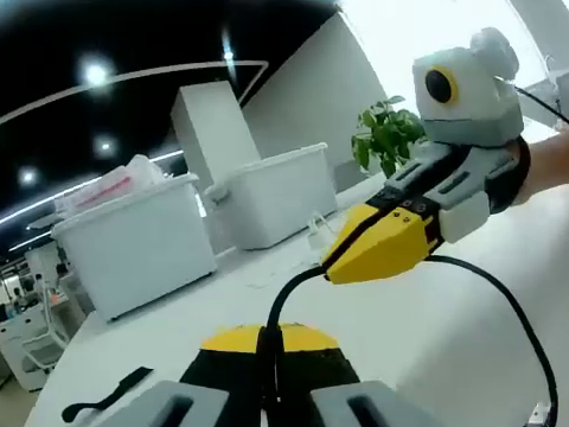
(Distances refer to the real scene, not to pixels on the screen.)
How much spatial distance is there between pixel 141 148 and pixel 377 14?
450.8 cm

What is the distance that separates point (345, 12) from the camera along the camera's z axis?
7.158 feet

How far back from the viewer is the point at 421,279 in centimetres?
23.4

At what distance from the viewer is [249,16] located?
7.057 ft

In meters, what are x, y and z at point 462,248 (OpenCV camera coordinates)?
(0.214, 0.044, 0.242)

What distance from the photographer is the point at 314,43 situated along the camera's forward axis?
2.653 meters

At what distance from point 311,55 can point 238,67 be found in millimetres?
1079

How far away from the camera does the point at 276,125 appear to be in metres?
3.809

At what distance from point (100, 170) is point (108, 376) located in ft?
16.671

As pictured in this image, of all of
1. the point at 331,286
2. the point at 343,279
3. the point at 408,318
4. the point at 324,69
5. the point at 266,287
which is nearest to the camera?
the point at 343,279

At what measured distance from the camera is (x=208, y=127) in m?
2.796

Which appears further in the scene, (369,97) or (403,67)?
(369,97)

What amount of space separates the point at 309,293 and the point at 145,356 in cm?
25.7

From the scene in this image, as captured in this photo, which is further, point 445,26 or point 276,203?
point 445,26

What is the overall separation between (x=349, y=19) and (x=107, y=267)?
3177 mm

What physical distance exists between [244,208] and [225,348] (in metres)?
0.641

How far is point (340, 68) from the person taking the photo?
255.8 cm

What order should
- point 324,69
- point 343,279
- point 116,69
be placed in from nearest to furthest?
point 343,279, point 116,69, point 324,69

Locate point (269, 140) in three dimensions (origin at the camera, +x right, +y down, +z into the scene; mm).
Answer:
(-243, -1220, 4068)

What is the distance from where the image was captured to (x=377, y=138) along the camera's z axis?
86.8cm

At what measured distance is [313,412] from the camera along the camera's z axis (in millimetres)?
49

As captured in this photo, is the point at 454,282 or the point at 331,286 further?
the point at 331,286

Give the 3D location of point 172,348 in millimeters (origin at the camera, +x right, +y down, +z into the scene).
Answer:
(-153, 191, 288)
